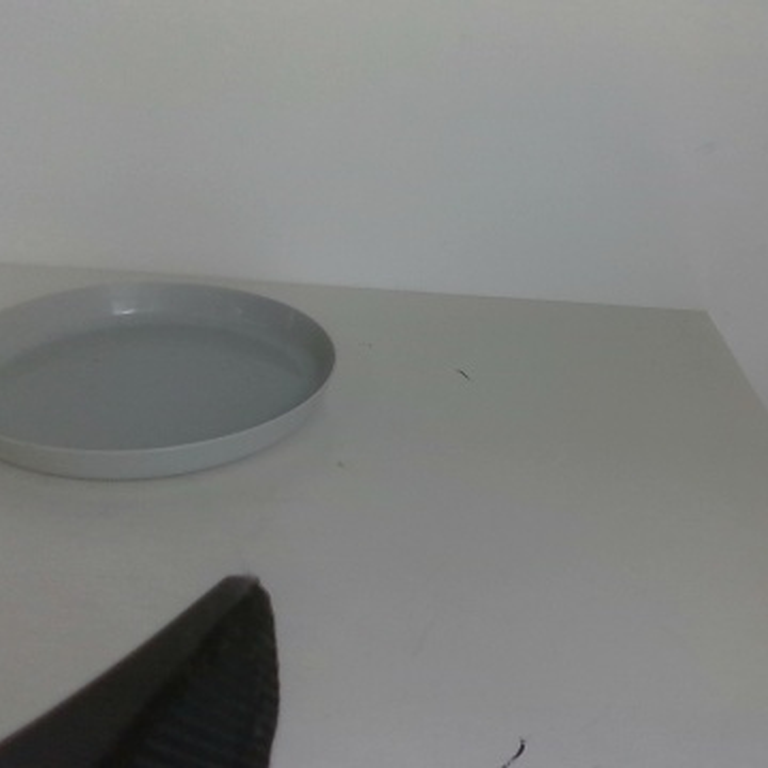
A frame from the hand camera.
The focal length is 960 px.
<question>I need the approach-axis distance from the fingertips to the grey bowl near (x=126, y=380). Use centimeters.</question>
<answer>around 36.7 cm</answer>
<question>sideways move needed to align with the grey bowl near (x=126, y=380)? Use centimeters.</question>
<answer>left 19.8 cm</answer>
